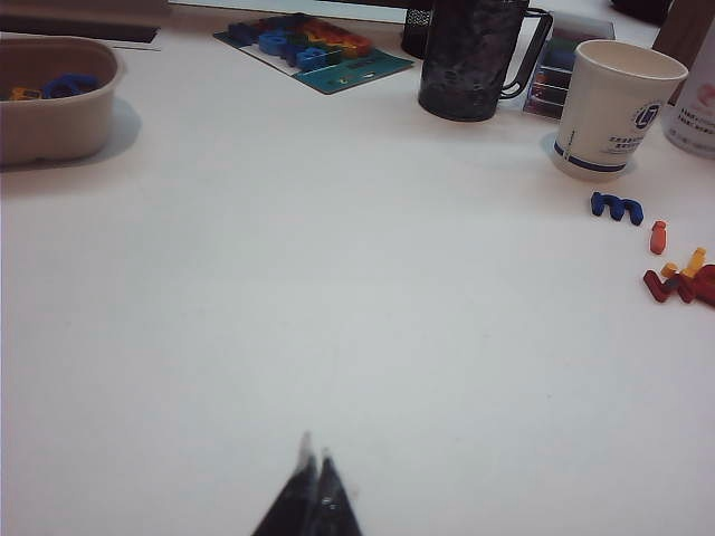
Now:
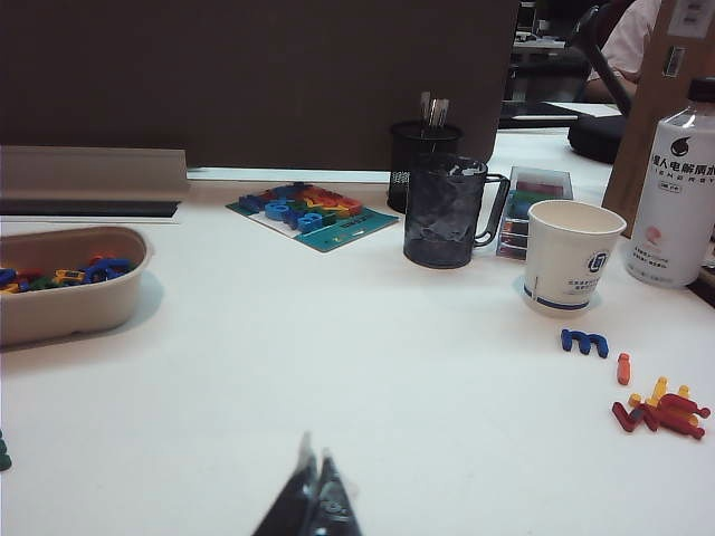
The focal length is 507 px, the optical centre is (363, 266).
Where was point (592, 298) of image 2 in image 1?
[629, 162]
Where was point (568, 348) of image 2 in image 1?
[598, 213]
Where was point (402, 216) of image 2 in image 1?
[419, 60]
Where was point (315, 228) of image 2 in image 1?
[317, 66]
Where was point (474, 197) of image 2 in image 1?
[510, 32]
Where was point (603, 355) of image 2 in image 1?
[637, 222]
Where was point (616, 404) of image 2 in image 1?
[649, 273]
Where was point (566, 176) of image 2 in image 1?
[610, 27]
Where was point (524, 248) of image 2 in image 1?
[557, 102]
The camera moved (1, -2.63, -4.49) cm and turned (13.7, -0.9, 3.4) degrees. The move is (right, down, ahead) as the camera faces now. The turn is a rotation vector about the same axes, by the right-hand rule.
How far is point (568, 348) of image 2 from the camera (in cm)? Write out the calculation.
In image 1: (598, 213)
Lens distortion: small
Without the rotation = (598, 213) rotated by (-13.7, 0.9, -3.4) degrees = (608, 321)
Disparity in x = 608 - 568 = 40 px
Pixels from centre = 608 - 363 = 245 px
Depth = (focal length * move right - pixels from centre * move ahead) / disparity = (507 * 1 - 245 * (-4.49)) / 40 = (507 - (-1100.05)) / 40 = 1607.05 / 40 = 40.2 cm
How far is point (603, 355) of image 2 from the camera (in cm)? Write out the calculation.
In image 1: (637, 222)
Lens distortion: small
Without the rotation = (637, 222) rotated by (-13.7, 0.9, -3.4) degrees = (649, 327)
Disparity in x = 649 - 603 = 46 px
Pixels from centre = 649 - 363 = 286 px
Depth = (focal length * move right - pixels from centre * move ahead) / disparity = (507 * 1 - 286 * (-4.49)) / 46 = (507 - (-1284.14)) / 46 = 1791.14 / 46 = 38.9 cm
